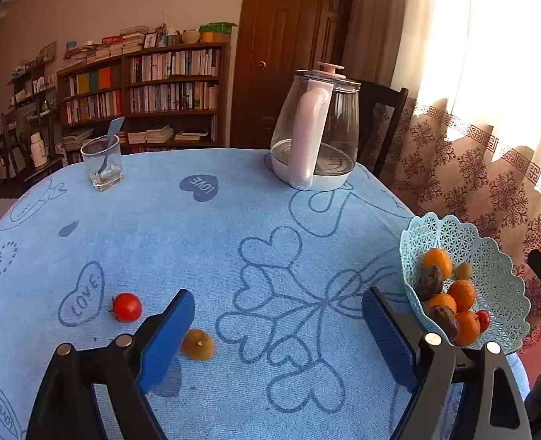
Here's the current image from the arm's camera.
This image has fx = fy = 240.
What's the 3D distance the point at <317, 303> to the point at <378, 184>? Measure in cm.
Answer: 31.8 cm
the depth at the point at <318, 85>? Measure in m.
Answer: 0.292 m
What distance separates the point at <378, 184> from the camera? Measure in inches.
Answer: 17.2 in
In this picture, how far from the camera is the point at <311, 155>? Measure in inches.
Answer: 13.2 in
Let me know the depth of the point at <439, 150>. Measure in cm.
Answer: 70.0 cm
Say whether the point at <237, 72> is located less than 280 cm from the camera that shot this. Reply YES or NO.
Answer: YES
